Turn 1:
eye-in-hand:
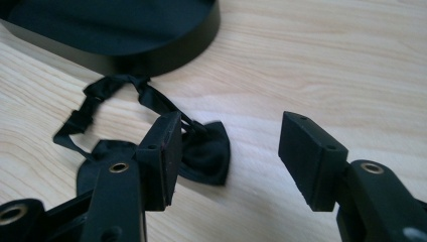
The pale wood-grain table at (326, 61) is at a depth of 184mm.
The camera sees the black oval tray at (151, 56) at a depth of 175mm.
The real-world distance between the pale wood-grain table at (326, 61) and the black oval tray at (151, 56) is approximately 145mm.
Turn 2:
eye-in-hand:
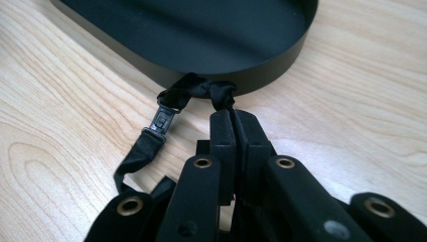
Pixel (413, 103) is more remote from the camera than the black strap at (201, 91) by 25mm.
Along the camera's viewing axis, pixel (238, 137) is 91mm out.
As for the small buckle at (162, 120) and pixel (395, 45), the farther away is pixel (395, 45).
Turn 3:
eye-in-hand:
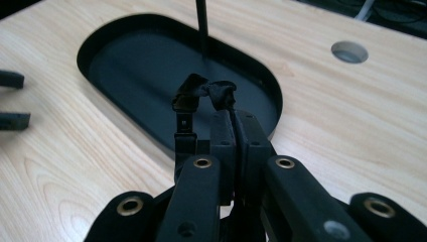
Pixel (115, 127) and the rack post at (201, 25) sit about 163mm from each other.
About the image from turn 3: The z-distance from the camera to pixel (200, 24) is 271mm.
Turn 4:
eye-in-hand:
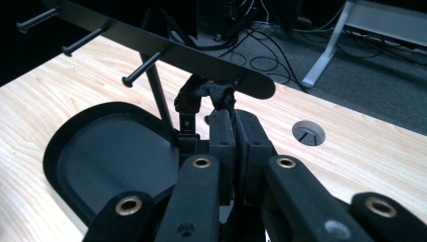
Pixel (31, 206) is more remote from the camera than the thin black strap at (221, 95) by 158mm.
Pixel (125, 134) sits 345mm from the camera.
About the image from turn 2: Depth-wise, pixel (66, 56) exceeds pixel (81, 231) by 63mm.
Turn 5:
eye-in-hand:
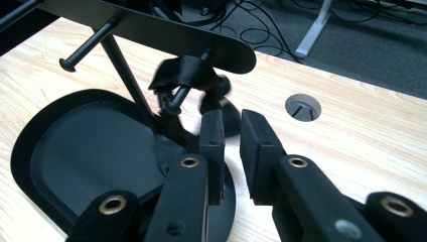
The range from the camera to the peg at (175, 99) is 100mm.
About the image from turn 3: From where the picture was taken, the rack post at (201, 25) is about 272mm away.
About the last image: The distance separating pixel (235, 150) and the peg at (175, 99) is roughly 191mm.
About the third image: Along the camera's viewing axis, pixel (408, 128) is 241mm out.
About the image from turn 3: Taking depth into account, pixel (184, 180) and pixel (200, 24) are 248mm apart.
